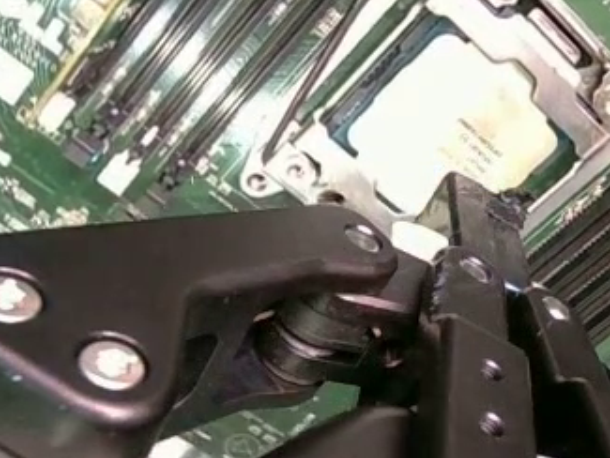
**Question:** What's the depth to the spot at pixel (x=181, y=10) (mm)? Answer in JSON.
**Answer:** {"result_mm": 186}

**Question:** The spot at pixel (x=365, y=6) is less than 290 millimetres from camera, true? Answer in JSON.
**Answer:** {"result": true}

**Question:** What distance separates the spot at pixel (x=498, y=355) from the camera (mm)? Answer in JSON.
**Answer:** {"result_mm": 94}

**Question:** From this vantage point, how far off is the spot at pixel (x=42, y=19) (mm)? Answer in JSON.
**Answer:** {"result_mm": 195}

**Question:** What distance separates the spot at pixel (x=402, y=166) from the camera (mm)? Answer in JSON.
**Answer:** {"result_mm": 192}

**Question:** Depth of the spot at pixel (x=42, y=256) from the viewer (mm)? Answer in JSON.
**Answer:** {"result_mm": 80}

